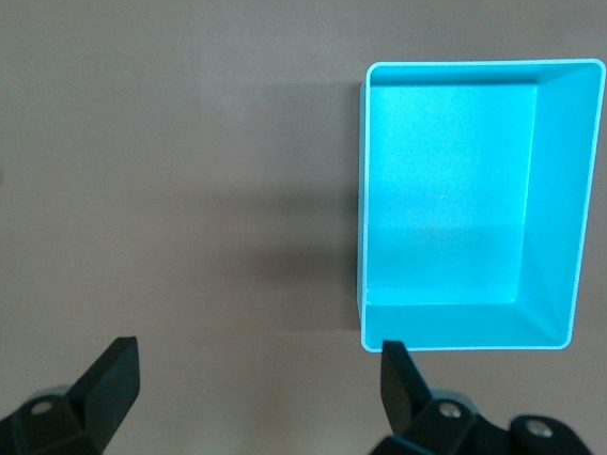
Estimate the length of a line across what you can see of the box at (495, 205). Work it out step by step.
Actual span ≈ 24.3 cm
Edges: (359, 205), (588, 205)
Span in pixels = 588 − 359 = 229 px
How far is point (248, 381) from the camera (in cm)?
58.8
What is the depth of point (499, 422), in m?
0.59
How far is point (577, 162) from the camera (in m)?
0.45
